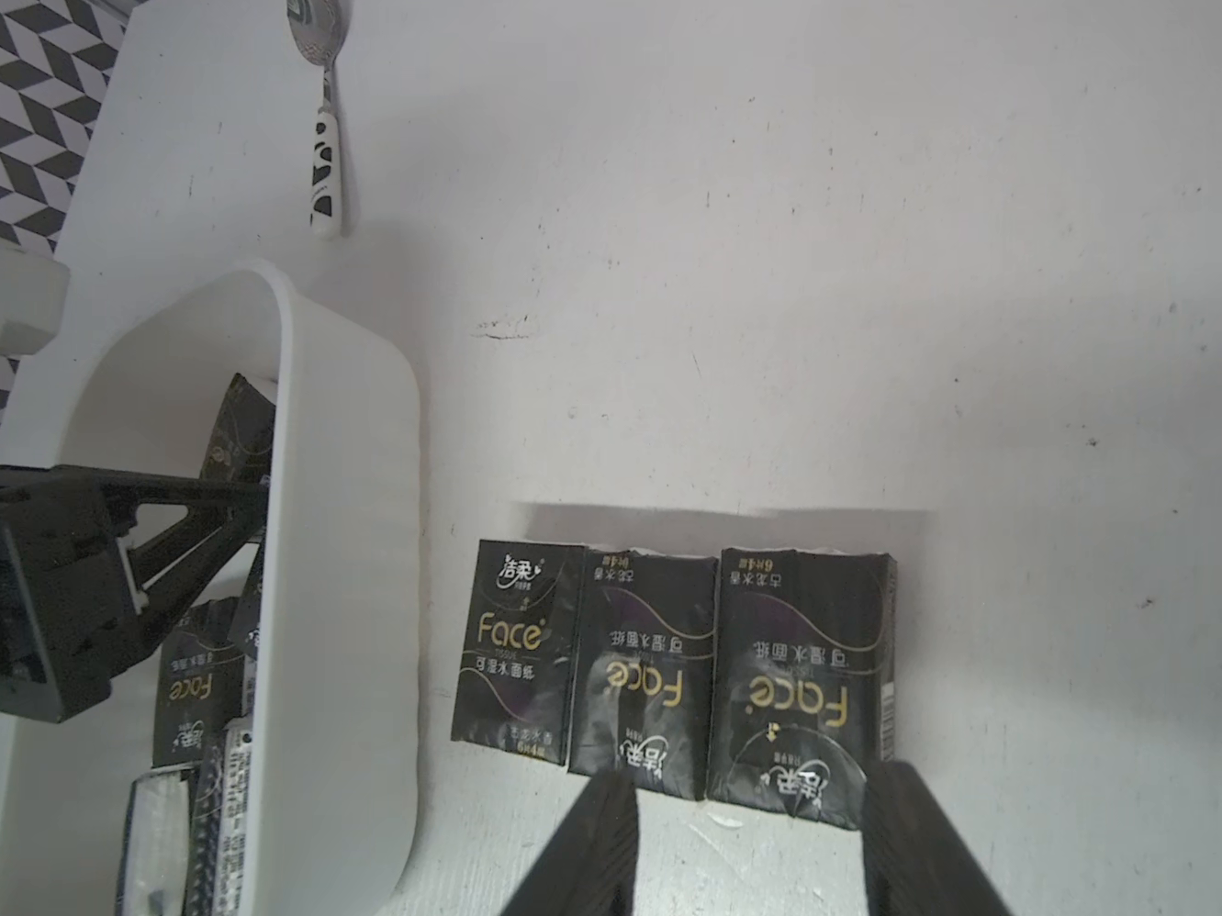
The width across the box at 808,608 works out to forty-four millimetres.
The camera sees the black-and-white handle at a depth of three hundred twenty-one millimetres.
